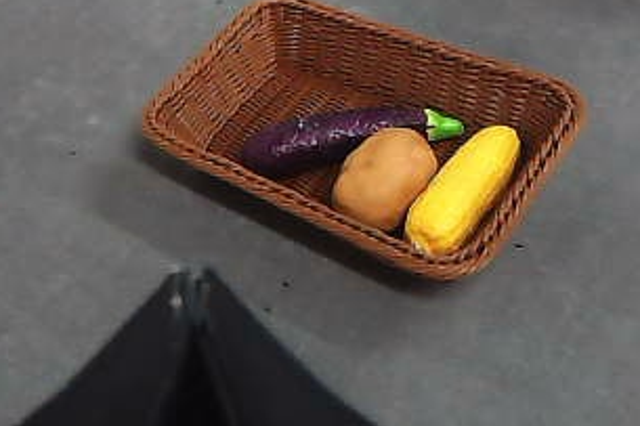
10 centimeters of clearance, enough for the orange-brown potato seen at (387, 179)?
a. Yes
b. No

a.

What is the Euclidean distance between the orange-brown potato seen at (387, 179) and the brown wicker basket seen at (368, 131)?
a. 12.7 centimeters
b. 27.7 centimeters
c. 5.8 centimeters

c.

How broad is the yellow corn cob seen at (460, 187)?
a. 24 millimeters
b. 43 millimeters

b.

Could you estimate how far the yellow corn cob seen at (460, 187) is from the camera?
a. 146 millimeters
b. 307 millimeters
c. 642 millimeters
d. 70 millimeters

c.

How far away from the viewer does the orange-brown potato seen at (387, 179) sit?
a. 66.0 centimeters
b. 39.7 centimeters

a.

